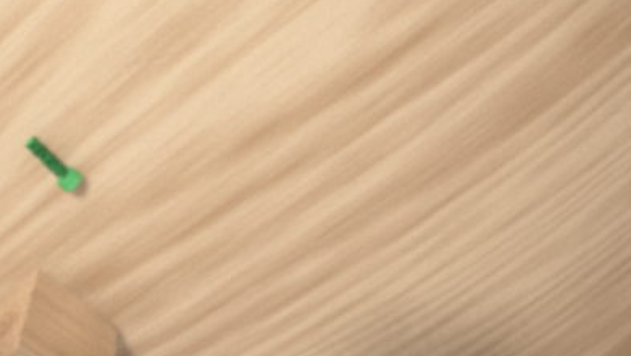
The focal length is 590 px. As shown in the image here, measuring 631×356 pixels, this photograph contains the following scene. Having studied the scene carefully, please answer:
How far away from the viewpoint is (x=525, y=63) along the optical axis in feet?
0.77

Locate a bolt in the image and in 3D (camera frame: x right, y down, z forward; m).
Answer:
(54,165), at (-0.097, -0.005, 0.203)

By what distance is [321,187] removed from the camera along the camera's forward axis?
24.1 centimetres

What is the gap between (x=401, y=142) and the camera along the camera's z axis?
0.24m

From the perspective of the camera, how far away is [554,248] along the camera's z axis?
293 millimetres
